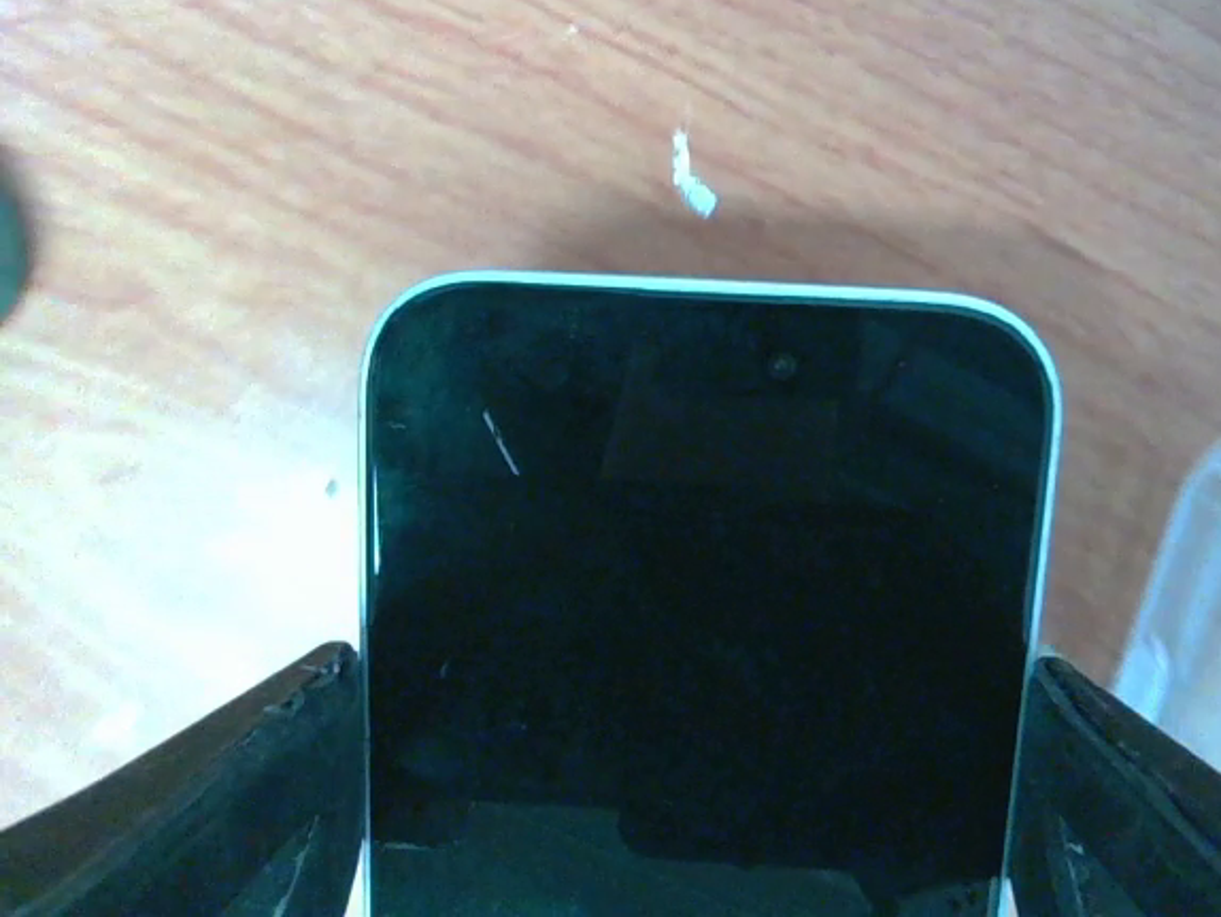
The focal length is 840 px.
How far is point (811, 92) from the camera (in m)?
0.103
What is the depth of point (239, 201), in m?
0.110
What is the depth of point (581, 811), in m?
0.091
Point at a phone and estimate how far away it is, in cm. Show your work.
Pixel: (707, 535)
Opposite edges: (364, 594), (1041, 594)
Span in pixels = 1041 − 364 = 677 px
Real span ≈ 7.2 cm
Distance from the camera = focal length × real span ÷ span in pixels = 840 × 7.2 ÷ 677 = 8.9 cm
